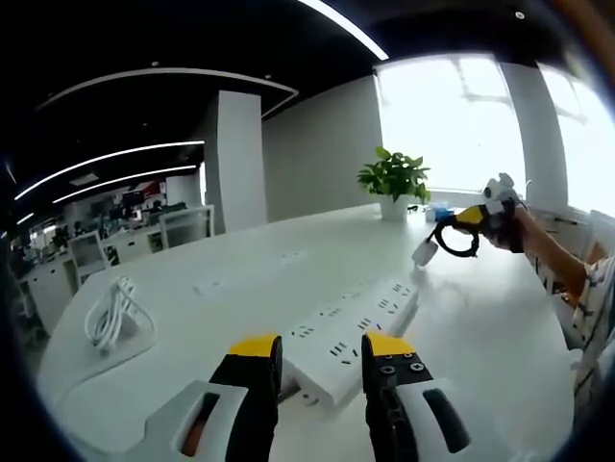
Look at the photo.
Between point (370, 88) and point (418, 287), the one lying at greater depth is point (370, 88).
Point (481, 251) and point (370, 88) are 8ft apart.
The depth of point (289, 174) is 11ft.
